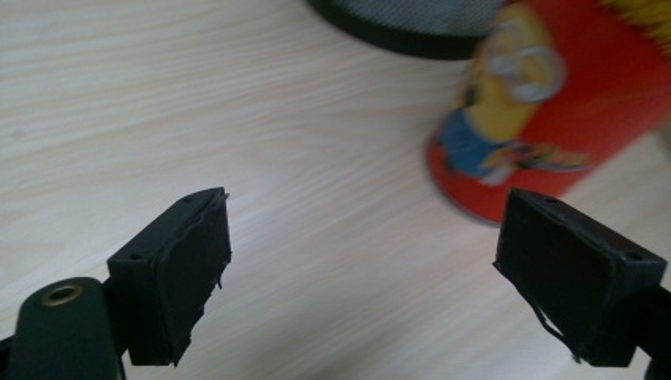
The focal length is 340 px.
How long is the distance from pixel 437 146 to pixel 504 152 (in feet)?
0.127

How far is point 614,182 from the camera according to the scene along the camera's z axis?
188mm

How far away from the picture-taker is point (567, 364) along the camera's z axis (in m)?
0.134

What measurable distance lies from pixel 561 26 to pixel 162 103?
0.178 meters

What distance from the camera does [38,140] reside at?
0.160 meters

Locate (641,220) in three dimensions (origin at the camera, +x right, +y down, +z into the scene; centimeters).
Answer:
(15.7, 1.6, 17.5)

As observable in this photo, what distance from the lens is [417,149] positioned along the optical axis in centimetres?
18.5

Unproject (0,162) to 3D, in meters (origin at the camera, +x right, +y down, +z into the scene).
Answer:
(-0.149, -0.012, 0.152)

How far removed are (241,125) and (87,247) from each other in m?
0.087

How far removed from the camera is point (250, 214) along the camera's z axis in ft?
0.500

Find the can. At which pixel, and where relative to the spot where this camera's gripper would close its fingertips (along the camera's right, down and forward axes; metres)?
(554, 102), offset (0.062, -0.036, -0.002)

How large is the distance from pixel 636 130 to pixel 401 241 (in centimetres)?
9.2

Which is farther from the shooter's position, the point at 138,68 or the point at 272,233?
the point at 138,68

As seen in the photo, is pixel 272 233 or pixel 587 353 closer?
pixel 587 353

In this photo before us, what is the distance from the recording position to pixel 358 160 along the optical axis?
17.6 cm

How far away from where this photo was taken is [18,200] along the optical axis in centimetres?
14.3

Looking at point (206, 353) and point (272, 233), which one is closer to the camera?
point (206, 353)

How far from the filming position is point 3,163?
0.497 ft
